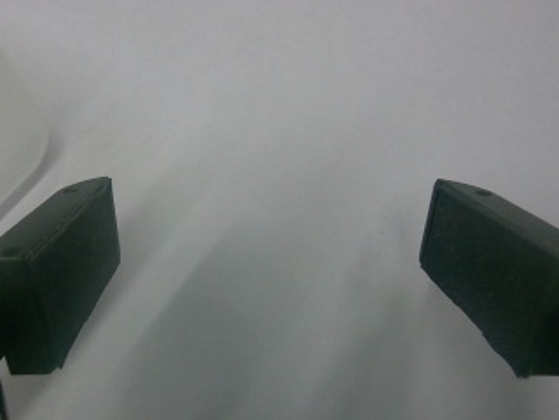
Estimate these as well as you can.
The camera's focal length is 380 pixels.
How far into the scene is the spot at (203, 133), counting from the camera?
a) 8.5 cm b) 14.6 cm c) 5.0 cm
b) 14.6 cm
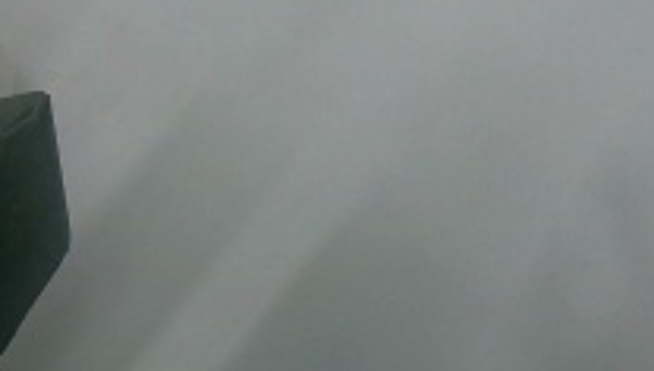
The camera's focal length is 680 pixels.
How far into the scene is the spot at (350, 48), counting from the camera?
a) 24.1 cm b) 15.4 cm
b) 15.4 cm
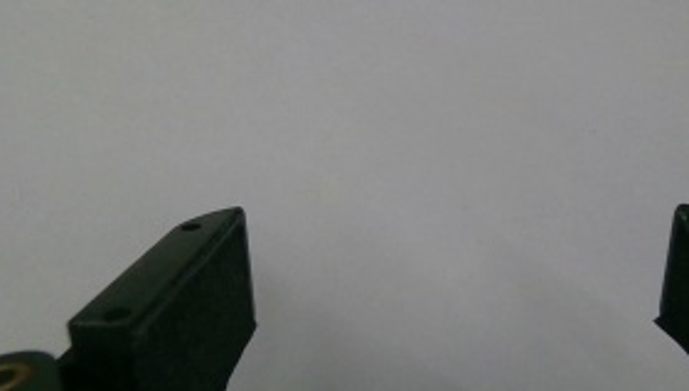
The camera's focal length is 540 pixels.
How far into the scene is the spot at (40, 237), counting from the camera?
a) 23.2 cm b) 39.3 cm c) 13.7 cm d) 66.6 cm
c) 13.7 cm
